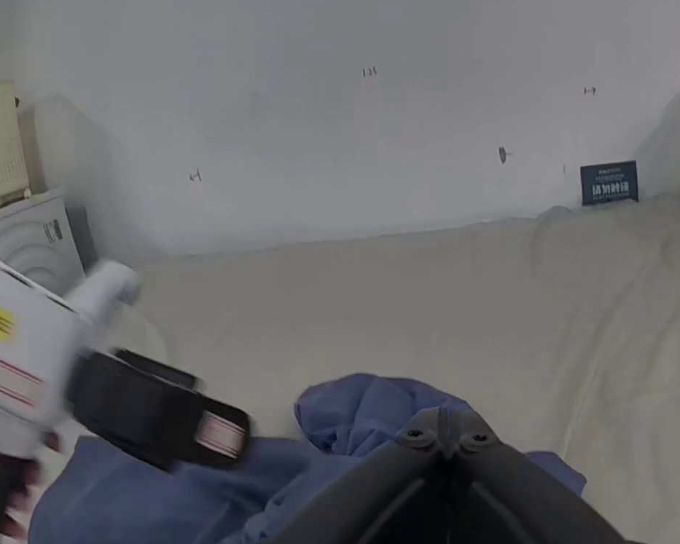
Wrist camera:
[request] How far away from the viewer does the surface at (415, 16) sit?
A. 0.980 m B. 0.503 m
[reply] A. 0.980 m
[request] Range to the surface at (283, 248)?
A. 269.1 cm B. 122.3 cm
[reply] B. 122.3 cm
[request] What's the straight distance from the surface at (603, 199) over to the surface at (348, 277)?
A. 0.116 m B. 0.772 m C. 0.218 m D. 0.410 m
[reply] B. 0.772 m
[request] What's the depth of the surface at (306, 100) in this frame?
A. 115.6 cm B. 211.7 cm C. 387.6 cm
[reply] A. 115.6 cm
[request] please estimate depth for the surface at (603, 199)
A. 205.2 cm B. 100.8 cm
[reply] B. 100.8 cm
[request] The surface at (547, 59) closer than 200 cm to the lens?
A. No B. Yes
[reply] B. Yes
